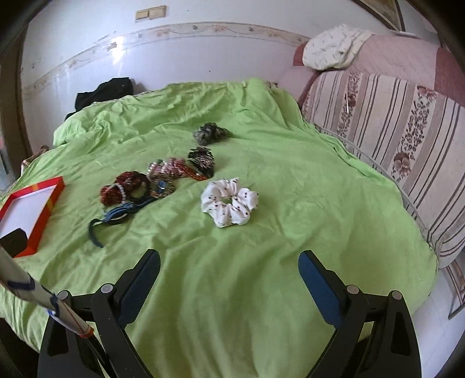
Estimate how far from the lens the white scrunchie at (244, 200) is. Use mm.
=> About 263 millimeters from the camera.
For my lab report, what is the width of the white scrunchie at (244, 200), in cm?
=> That'd be about 8.1 centimeters.
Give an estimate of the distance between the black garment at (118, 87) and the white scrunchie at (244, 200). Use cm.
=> It comes to 86.5 centimeters.
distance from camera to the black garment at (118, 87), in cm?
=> Approximately 61.6 centimeters.
